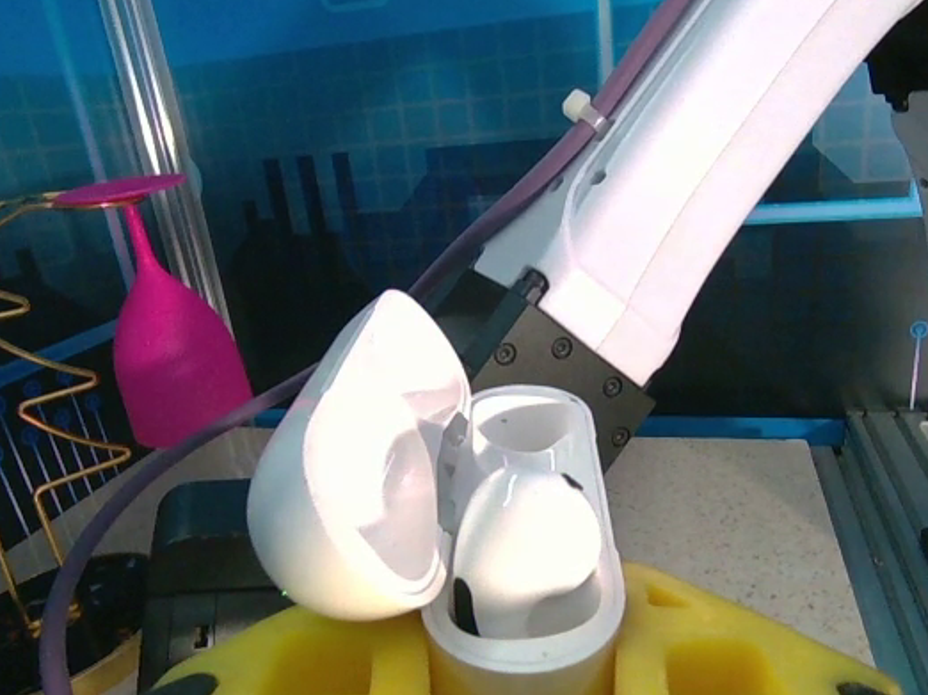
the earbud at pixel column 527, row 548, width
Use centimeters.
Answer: 1.4 cm
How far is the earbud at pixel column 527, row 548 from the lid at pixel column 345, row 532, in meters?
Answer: 0.018 m
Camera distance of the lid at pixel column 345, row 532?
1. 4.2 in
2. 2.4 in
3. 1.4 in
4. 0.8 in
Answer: 2
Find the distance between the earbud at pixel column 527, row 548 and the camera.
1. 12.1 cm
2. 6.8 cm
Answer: 2
